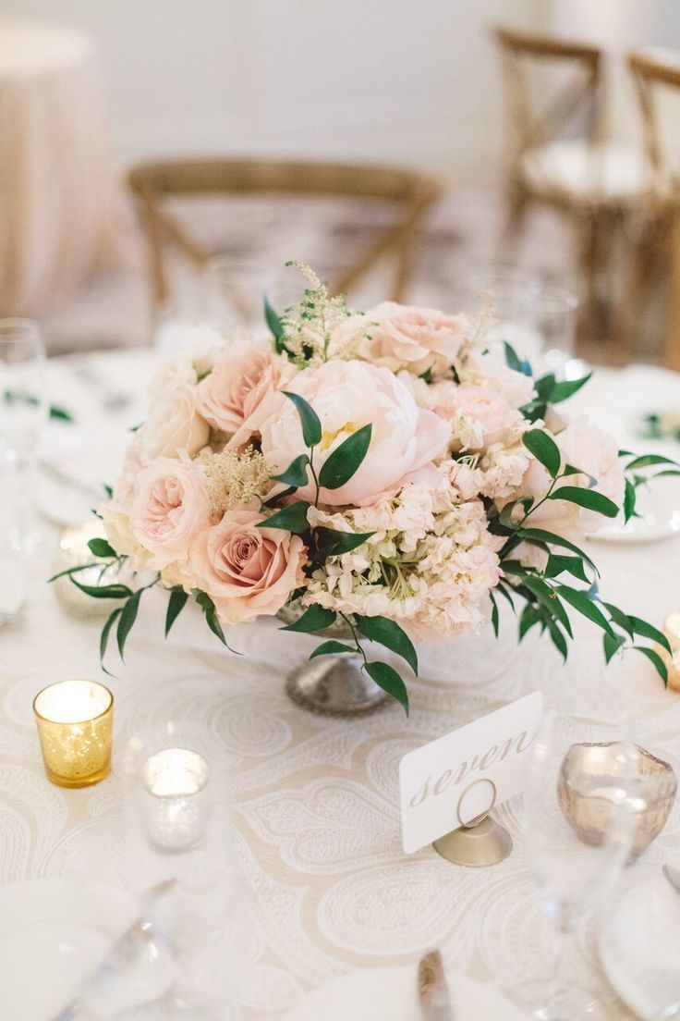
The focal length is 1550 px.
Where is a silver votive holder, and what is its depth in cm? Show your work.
Position in the image: (176, 798)
Opposite edges: (175, 851), (176, 748)
Size in the image = √((176 - 175)² + (851 - 748)²) = 103 px
Physical size ≈ 6.3 cm
Depth = focal length × physical size / size in the image = 1550 × 6.3 / 103 = 94.8 cm
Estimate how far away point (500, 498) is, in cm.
107.0
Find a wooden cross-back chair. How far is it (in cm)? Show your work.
Position in the image: (565, 153)
Opposite edges: (535, 36), (600, 330)
Size in the image = √((600 - 535)² + (330 - 36)²) = 301 px
Physical size ≈ 71.6 cm
Depth = focal length × physical size / size in the image = 1550 × 71.6 / 301 = 368.7 cm
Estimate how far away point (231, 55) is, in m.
4.813
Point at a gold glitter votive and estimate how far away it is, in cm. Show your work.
Position in the image: (75, 731)
Opposite edges: (71, 681), (78, 786)
Size in the image = √((78 - 71)² + (786 - 681)²) = 105 px
Physical size ≈ 7.4 cm
Depth = focal length × physical size / size in the image = 1550 × 7.4 / 105 = 109.2 cm
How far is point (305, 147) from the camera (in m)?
5.162
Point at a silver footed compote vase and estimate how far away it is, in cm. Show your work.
Position in the image: (333, 676)
Opposite edges: (279, 609), (362, 715)
Size in the image = √((362 - 279)² + (715 - 609)²) = 135 px
Physical size ≈ 10.3 cm
Depth = focal length × physical size / size in the image = 1550 × 10.3 / 135 = 118.3 cm
